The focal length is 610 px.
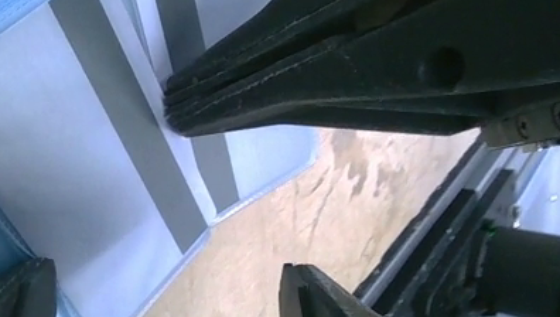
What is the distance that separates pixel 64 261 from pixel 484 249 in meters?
0.357

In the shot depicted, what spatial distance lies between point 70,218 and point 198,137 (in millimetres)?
49

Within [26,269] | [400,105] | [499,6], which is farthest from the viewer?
[400,105]

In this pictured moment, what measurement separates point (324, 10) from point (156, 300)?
4.32 inches

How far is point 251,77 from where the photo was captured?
0.144 metres

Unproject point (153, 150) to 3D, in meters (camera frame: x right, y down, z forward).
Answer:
(-0.035, -0.002, 0.166)

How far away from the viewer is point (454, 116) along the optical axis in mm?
165

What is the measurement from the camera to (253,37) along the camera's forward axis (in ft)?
0.465

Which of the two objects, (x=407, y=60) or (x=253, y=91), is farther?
(x=253, y=91)

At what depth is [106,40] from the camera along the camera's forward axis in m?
0.149

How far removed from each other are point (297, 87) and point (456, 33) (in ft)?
0.125

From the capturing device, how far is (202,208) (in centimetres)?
18.6

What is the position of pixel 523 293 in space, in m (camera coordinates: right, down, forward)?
(0.158, 0.089, 0.421)

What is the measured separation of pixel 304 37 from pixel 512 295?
0.347 metres

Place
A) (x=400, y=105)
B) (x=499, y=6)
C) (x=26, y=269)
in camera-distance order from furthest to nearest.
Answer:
(x=400, y=105)
(x=26, y=269)
(x=499, y=6)

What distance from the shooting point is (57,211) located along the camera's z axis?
0.466 feet

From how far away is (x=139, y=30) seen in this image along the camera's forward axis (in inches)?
6.27

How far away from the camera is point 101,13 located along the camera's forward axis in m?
0.146

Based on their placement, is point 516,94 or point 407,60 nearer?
point 407,60

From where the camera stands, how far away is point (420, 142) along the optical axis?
1.238 feet

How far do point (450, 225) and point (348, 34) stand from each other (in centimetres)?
32.5

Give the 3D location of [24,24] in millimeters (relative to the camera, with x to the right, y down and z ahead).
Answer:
(-57, -30, 129)
